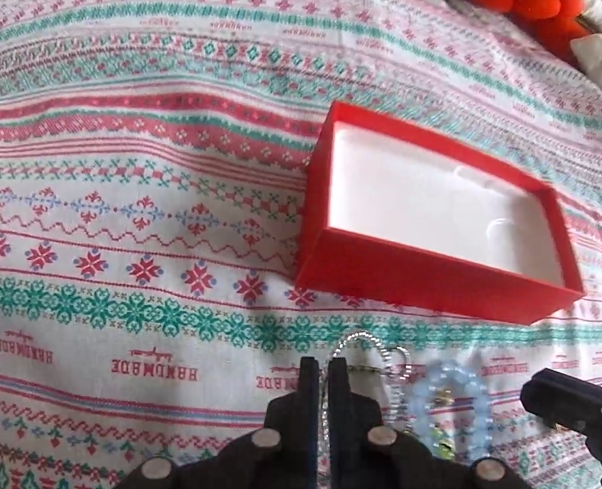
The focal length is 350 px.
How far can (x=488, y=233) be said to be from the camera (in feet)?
0.659

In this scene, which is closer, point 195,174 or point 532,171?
point 195,174

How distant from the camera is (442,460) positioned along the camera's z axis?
66mm

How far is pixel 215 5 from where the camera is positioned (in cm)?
29.1

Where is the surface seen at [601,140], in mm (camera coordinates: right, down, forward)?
(436, -171, 360)

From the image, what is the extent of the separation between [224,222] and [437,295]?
12.2 cm

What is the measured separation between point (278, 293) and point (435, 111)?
0.219m

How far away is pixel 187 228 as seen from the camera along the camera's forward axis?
0.581 ft

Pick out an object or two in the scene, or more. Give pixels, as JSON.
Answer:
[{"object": "silver chain", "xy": [370, 347]}]

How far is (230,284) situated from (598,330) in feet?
1.065

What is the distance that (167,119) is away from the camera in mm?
212

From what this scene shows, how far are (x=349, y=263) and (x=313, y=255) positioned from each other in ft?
0.057

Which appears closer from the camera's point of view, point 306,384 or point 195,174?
point 306,384

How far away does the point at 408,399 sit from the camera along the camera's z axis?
169 mm

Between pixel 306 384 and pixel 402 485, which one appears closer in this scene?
pixel 402 485

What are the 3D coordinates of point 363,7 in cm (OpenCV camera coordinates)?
(6.4, -26.9, 32.4)

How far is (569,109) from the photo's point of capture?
375mm

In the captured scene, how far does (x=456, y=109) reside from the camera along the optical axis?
307mm
